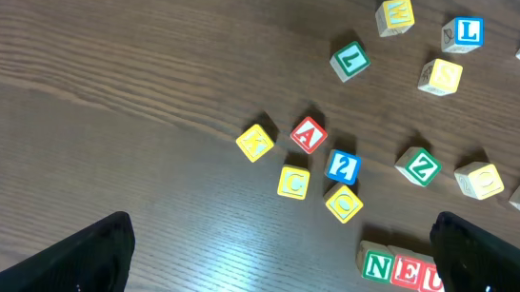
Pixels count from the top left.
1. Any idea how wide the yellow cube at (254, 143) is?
around 3.0 cm
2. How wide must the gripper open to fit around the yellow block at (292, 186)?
around 2.9 cm
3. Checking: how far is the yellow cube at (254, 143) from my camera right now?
around 32.7 cm
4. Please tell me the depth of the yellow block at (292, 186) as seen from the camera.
around 32.4 cm
